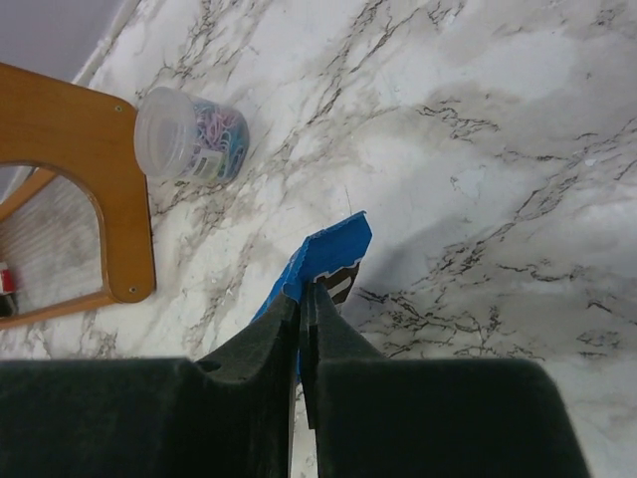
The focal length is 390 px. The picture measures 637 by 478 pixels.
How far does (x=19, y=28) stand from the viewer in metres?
0.420

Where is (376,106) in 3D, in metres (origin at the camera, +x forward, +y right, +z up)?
(0.216, 0.031, 0.075)

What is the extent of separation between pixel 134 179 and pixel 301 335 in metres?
0.318

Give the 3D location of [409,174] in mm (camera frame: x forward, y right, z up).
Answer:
(204, 46, 34)

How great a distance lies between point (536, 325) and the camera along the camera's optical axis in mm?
168

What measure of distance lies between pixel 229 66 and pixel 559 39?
220mm

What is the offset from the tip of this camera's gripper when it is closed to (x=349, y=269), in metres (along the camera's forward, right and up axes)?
(0.015, 0.019, 0.006)

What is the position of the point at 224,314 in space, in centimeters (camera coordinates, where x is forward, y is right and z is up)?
(29.5, -7.2, -5.5)

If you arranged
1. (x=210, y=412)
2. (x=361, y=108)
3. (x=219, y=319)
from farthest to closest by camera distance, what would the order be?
(x=219, y=319) > (x=361, y=108) > (x=210, y=412)

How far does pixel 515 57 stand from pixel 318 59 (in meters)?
0.115

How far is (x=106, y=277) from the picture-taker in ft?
1.061

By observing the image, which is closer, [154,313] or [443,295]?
[443,295]

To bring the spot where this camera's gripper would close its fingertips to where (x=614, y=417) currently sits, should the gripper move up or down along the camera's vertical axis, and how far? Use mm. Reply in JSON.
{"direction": "down", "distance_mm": 51}

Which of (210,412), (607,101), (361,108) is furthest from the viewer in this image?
(361,108)

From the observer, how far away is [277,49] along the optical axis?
0.263 m

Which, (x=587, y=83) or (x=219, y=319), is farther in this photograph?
(x=219, y=319)

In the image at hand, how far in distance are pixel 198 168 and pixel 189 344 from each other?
5.90 inches

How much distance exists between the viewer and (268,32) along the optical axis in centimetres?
26.9

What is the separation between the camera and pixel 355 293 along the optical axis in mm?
224

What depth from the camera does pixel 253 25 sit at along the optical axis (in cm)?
27.8

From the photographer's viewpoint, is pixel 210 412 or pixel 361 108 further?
pixel 361 108

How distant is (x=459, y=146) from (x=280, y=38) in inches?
5.91

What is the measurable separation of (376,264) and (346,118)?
8.7cm

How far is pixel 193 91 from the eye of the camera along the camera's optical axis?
0.322 metres

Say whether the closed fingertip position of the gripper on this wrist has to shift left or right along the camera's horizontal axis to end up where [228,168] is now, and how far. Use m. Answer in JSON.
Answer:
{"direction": "left", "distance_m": 0.058}

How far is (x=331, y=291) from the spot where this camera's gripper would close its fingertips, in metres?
0.017

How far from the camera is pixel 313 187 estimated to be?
244 millimetres
